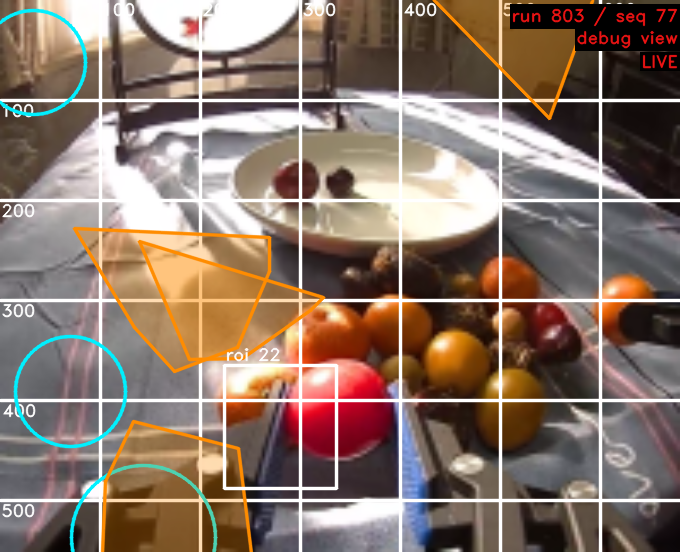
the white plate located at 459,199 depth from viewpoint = 0.381m
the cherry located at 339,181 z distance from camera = 0.365m
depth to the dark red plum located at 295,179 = 0.338m
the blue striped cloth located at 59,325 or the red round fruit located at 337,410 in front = the red round fruit
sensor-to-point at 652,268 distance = 0.319m
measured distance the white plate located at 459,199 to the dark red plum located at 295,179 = 0.169m
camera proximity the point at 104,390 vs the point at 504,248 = the point at 104,390
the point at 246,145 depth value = 0.521m
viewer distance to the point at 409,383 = 0.183m
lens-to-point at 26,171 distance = 0.885m
